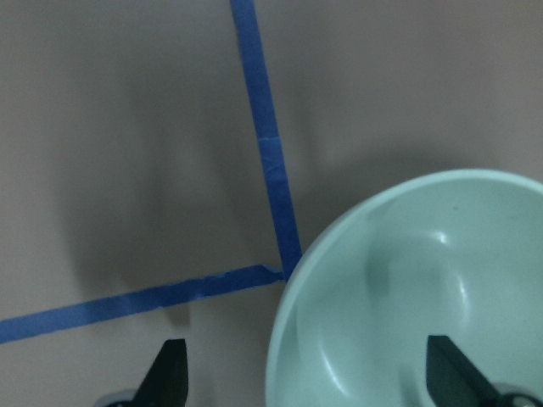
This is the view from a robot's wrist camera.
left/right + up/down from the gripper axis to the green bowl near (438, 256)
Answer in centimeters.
Right: 6.2 cm, then up: 3.2 cm
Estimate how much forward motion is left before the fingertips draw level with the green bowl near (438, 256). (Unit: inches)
0.8 in
